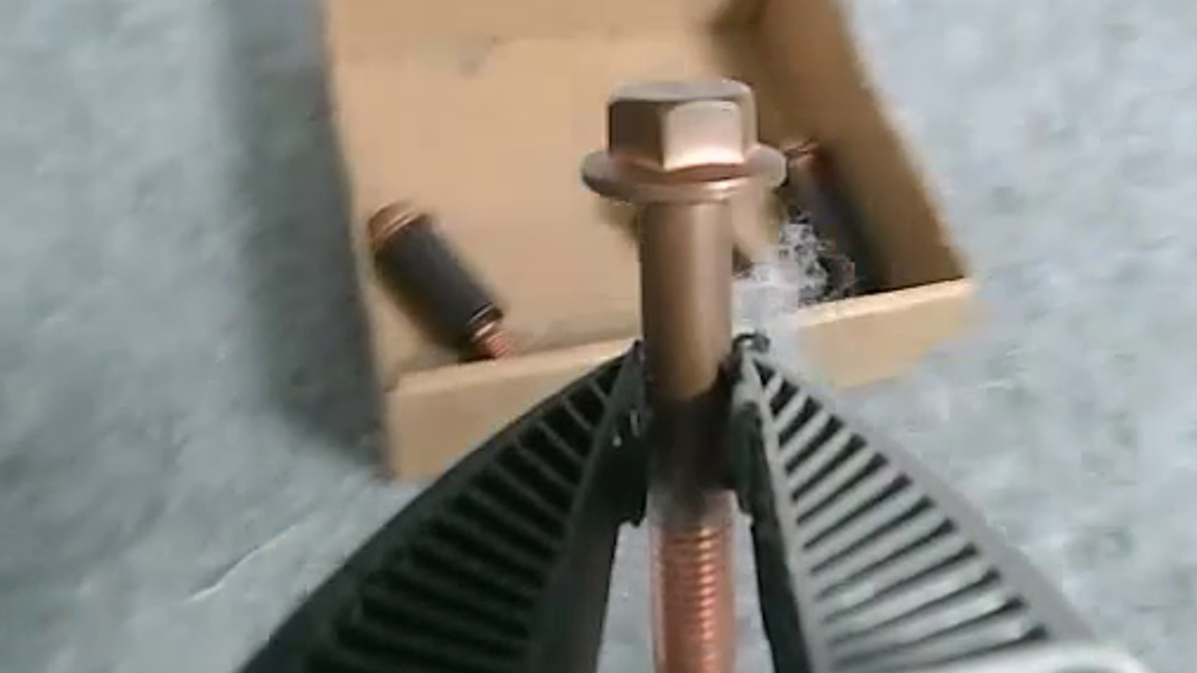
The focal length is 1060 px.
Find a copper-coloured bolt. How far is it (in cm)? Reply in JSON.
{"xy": [421, 265], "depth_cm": 29.3}
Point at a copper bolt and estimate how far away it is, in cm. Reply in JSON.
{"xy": [683, 154], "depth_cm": 10.4}
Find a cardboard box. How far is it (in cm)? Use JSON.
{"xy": [482, 36], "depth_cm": 36.3}
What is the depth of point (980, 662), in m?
0.081
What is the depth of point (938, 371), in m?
0.330
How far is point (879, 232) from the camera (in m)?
0.333
